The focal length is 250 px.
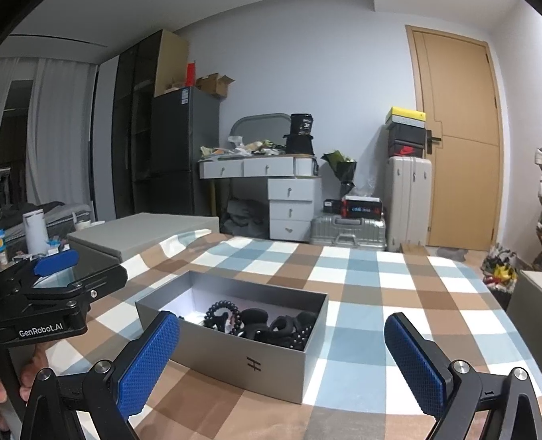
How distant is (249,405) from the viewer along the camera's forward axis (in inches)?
6.50

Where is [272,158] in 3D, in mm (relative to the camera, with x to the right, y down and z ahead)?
(6, -448, 1764)

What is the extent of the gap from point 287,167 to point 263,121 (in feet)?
2.293

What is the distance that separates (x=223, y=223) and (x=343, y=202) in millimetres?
1123

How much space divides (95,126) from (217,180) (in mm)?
2060

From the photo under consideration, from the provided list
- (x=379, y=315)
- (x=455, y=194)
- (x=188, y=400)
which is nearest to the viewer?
(x=188, y=400)

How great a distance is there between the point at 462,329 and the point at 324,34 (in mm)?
2539

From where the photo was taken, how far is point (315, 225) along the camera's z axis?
59.59 inches

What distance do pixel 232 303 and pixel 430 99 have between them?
7.586 ft

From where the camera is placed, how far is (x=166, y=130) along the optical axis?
202.0 centimetres

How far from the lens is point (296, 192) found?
1.767m

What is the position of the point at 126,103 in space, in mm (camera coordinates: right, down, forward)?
(-1649, -1364, 2229)

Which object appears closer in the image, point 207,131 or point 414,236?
point 414,236

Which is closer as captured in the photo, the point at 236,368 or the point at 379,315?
the point at 236,368

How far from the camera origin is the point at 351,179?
74.41 inches

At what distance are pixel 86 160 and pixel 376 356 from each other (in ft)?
11.737

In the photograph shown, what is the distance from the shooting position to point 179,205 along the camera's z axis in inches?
83.52

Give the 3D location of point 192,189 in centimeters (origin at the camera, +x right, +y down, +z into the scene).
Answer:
(-67.7, -26.6, 204.0)

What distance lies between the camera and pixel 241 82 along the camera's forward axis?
2.210 metres

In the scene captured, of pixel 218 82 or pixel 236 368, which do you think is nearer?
pixel 236 368

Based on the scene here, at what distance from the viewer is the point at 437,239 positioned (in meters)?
1.857

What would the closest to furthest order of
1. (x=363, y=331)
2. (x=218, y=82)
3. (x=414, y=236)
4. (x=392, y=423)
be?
(x=392, y=423) < (x=363, y=331) < (x=414, y=236) < (x=218, y=82)

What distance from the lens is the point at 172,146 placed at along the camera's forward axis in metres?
2.023
